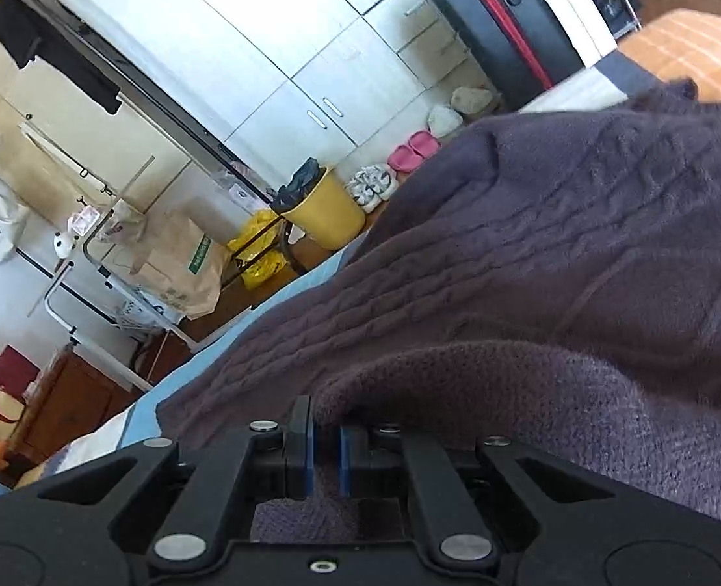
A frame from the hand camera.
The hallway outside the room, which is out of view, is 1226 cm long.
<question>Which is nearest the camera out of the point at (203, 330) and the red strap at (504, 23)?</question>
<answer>The red strap at (504, 23).</answer>
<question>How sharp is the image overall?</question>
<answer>The image is somewhat soft and grainy, with fine details blurred in the background.</answer>
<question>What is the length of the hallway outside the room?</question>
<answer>The hallway outside the room is 1226 cm long.</answer>
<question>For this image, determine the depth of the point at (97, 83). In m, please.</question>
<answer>~1.30 m.</answer>
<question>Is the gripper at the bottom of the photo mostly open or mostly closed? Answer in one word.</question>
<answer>Closed</answer>
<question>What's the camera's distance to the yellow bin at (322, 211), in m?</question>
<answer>~1.56 m.</answer>
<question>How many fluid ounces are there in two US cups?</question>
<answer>There are 16 US fluid ounces in two US cups.</answer>
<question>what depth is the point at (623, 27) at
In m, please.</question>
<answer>~1.19 m.</answer>
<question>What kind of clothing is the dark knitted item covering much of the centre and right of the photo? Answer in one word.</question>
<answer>Sweater</answer>
